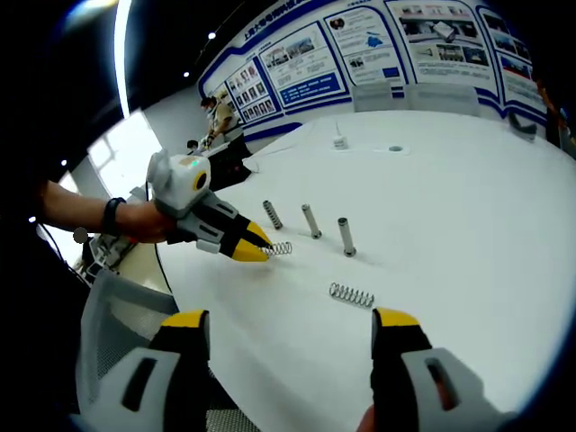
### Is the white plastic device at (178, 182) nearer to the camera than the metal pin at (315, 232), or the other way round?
the white plastic device

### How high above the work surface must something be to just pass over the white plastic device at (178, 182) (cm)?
approximately 20.5cm

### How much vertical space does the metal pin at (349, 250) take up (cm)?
approximately 5.6cm

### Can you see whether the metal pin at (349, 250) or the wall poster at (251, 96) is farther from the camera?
the wall poster

